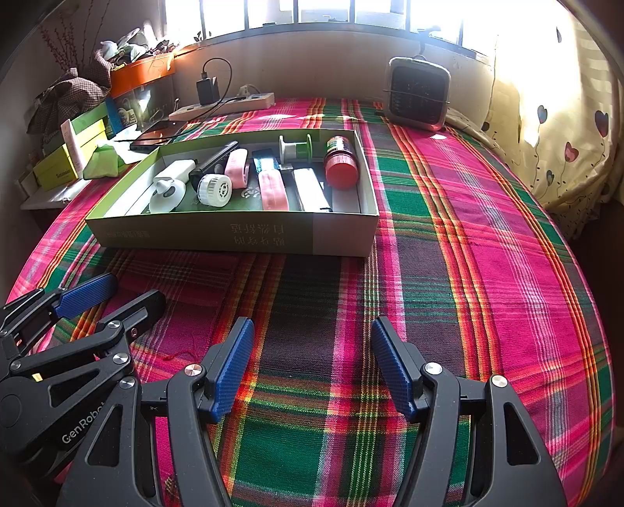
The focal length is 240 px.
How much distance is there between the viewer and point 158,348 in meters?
0.115

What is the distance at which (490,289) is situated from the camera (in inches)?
5.35

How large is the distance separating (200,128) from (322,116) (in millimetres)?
232

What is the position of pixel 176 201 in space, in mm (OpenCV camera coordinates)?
(-117, -52, 182)

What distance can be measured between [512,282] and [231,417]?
0.211 meters

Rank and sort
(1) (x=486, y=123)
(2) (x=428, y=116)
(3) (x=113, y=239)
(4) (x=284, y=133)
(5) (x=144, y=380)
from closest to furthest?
(5) (x=144, y=380) → (3) (x=113, y=239) → (4) (x=284, y=133) → (2) (x=428, y=116) → (1) (x=486, y=123)

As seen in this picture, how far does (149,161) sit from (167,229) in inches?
6.13

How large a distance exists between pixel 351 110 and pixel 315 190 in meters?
0.341

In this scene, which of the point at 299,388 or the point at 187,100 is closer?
the point at 299,388

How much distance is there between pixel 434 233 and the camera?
0.172 m

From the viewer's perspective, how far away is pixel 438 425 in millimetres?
48

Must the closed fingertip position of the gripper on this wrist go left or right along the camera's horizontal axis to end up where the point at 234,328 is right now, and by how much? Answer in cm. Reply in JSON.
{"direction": "left", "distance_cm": 3.5}

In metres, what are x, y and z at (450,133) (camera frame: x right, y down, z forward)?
(0.278, -0.253, 0.366)

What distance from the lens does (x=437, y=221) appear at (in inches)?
7.17

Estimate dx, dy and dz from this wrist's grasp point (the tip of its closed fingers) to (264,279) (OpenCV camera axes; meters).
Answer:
(-0.029, -0.026, 0.018)

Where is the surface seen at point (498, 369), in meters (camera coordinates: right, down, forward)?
(0.112, 0.064, 0.099)

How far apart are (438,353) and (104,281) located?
227 mm

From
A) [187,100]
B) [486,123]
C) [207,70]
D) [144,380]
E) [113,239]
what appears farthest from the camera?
[187,100]

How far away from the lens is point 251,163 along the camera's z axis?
24.1 centimetres

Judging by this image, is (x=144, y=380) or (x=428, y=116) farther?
(x=428, y=116)

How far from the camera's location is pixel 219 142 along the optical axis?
0.773ft

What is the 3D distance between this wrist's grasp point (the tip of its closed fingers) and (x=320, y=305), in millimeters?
14

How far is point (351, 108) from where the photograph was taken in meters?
0.426

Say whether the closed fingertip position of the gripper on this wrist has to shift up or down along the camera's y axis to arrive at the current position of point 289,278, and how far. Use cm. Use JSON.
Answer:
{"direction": "up", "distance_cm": 2.6}

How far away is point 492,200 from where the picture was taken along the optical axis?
0.688 feet

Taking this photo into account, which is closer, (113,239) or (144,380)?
(144,380)

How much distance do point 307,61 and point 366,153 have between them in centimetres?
42.7
